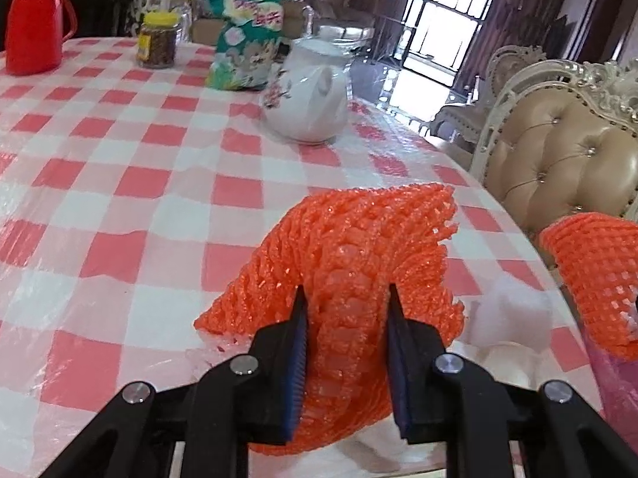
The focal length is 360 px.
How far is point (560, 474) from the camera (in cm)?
4.1
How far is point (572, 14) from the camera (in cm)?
259.2
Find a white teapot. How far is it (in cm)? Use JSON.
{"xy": [305, 102], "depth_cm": 46.1}
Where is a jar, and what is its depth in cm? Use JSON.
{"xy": [159, 33], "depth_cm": 57.2}
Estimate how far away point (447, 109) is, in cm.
231.8
